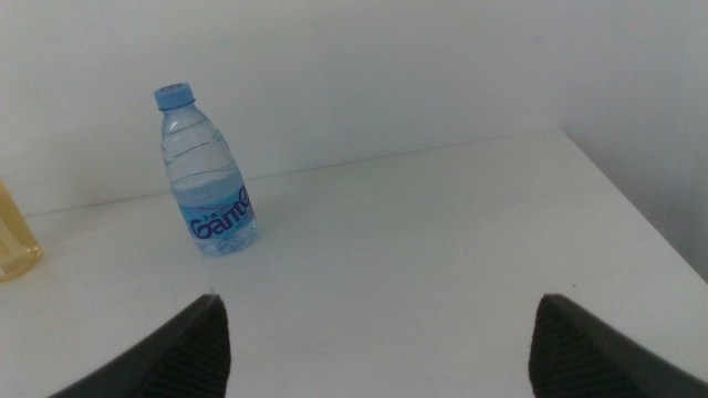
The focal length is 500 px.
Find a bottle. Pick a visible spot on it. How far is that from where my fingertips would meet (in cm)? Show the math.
Where the fingertips would meet: pixel (377, 336), depth: about 11.9 cm
Bottle: pixel (205, 177), depth: about 46.6 cm
Ahead = object depth - fingertip depth = 46.6 - 11.9 = 34.7 cm
Right of the fingertips: about -13.9 cm
Down from the fingertips: about -5.4 cm
Total distance = sqrt(ahead^2 + right^2 + down^2) = sqrt(34.7^2 + (-13.9)^2 + (-5.4)^2) = 37.8 cm
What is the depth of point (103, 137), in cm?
63.2
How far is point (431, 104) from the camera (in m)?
0.614
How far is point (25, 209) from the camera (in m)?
0.683
